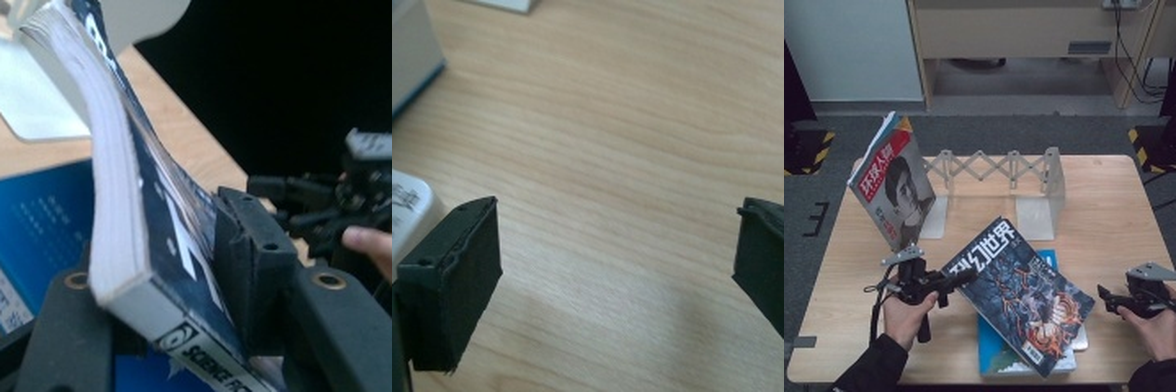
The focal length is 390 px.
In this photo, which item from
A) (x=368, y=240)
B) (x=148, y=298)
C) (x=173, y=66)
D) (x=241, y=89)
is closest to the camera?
(x=148, y=298)

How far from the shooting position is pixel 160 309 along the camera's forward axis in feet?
0.209

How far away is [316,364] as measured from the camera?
7.1 centimetres

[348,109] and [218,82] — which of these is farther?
[218,82]

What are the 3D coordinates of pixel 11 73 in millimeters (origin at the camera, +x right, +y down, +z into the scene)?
(-164, -109, 323)

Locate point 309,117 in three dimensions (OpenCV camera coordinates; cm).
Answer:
(32.7, -22.9, 119.2)

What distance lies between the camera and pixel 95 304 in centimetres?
6.9

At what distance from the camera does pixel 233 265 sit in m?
0.088

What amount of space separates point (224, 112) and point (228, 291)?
1.251 meters

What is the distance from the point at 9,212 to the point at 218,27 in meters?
1.246

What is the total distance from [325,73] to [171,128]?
2.630 feet

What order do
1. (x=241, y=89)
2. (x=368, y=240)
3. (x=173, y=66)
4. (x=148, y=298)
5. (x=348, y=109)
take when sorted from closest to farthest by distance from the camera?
1. (x=148, y=298)
2. (x=368, y=240)
3. (x=348, y=109)
4. (x=241, y=89)
5. (x=173, y=66)

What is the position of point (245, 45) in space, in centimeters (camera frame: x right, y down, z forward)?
(14.9, -47.1, 123.9)

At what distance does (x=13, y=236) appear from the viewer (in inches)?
6.39

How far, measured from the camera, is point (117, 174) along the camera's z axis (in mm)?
79

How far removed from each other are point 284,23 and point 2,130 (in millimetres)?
1083

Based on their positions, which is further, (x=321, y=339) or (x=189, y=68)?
(x=189, y=68)

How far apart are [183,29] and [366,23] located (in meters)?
0.569

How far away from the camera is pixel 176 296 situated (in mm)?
64

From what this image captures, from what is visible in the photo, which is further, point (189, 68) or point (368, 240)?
point (189, 68)

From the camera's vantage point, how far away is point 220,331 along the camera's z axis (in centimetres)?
7.5

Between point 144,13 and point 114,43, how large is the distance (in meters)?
0.036

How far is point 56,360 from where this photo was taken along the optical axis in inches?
2.13
